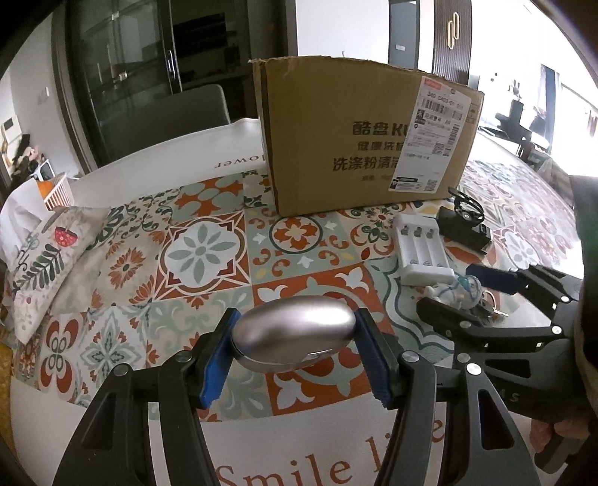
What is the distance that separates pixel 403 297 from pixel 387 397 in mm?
118

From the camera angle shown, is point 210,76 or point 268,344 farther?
point 210,76

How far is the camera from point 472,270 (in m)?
0.159

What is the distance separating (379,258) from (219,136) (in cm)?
43.3

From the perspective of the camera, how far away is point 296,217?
23.2 centimetres

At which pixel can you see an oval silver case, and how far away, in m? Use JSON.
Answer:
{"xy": [293, 329], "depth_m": 0.089}

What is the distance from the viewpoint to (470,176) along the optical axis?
0.306 m

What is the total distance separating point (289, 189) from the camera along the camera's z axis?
203 millimetres

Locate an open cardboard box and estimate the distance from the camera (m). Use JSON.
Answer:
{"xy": [336, 131], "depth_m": 0.166}

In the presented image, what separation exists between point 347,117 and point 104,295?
0.928 feet

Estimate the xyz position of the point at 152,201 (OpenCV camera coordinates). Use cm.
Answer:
(-20.6, -7.6, 27.8)

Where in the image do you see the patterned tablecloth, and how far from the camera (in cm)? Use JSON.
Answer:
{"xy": [202, 254], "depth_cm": 20.4}

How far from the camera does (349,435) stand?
0.103m

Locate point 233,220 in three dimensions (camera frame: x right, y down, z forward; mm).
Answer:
(-67, -36, 234)

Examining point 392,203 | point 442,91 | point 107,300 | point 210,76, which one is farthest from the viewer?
point 210,76

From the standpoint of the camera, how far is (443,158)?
0.651 ft

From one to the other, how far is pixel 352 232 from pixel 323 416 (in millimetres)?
161

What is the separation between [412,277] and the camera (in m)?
0.164

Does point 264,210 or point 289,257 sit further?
point 264,210

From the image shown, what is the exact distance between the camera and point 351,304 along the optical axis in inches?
6.47
